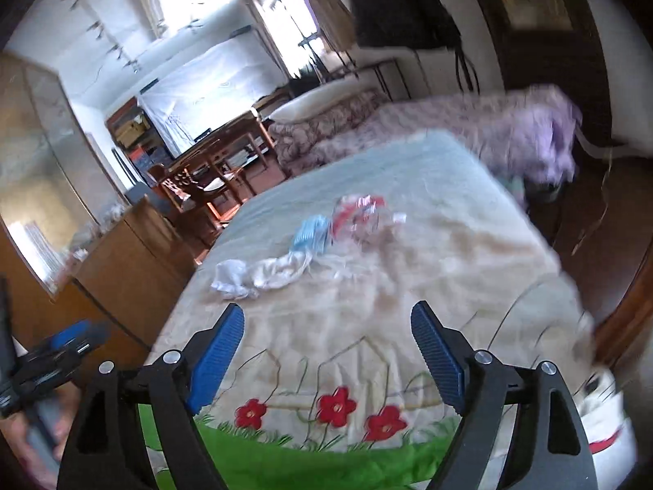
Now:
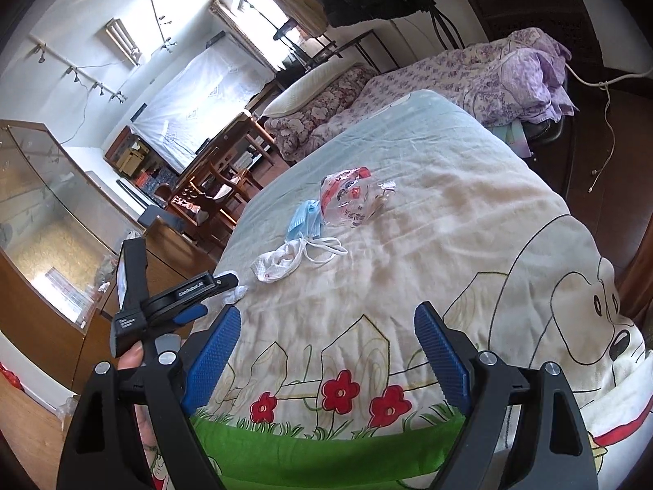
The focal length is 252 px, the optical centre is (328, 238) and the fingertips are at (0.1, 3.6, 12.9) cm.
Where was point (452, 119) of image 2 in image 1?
[466, 168]
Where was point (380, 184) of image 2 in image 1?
[391, 215]
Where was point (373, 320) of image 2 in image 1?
[374, 343]
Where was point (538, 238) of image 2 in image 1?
[531, 291]
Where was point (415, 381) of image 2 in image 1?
[412, 403]
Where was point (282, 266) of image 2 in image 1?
[283, 276]
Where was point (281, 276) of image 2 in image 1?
[280, 285]
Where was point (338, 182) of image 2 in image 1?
[355, 206]
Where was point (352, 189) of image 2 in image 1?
[365, 215]
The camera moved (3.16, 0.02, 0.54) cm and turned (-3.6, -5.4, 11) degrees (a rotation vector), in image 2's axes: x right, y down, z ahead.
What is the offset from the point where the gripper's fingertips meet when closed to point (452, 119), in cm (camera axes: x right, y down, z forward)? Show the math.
Match in image 1: (466, 168)
Lens distortion: too large to triangulate
Estimated depth ≈ 25.6 cm
Right of the camera ≈ 15.1 cm
Down from the camera ≈ -14.5 cm
Offset = (right, down, depth) - fingertips = (15.1, -14.5, 25.6) - (0.1, 3.6, 12.9) = (15.0, -18.1, 12.7) cm
Between the fingers? no
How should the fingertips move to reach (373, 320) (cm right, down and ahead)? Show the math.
Match in image 1: (374, 343)
Lens distortion: too large to triangulate
Estimated depth ≈ 16.5 cm
Right of the camera ≈ 3.1 cm
Down from the camera ≈ 5.6 cm
Offset = (right, down, depth) - fingertips = (3.1, 5.6, 16.5) - (0.1, 3.6, 12.9) = (3.0, 2.0, 3.6) cm
Between the fingers? no
